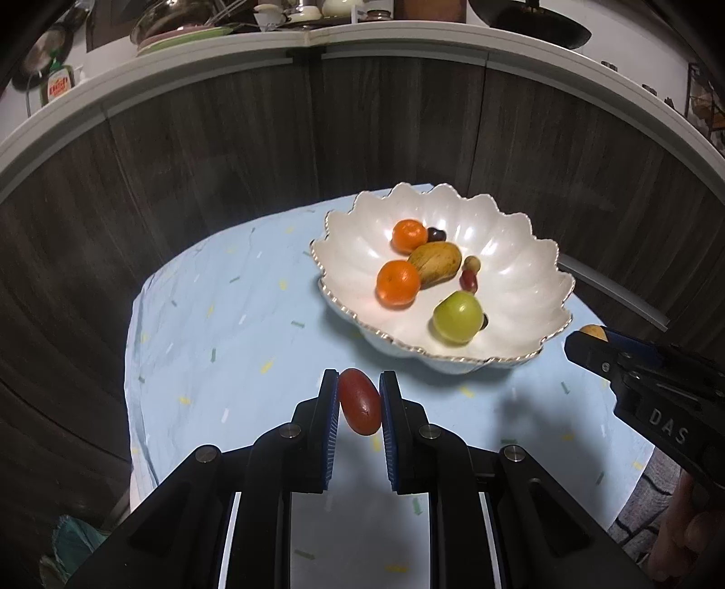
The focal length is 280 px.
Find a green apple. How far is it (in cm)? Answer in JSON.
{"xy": [456, 316], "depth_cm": 23.5}
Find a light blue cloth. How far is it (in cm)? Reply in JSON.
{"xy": [235, 336], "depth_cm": 27.7}
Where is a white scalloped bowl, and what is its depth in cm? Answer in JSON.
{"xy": [522, 293], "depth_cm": 29.2}
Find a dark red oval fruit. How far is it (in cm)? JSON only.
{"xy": [358, 395], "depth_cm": 10.9}
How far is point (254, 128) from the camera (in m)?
0.435
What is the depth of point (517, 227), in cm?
31.6
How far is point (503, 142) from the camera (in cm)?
37.9
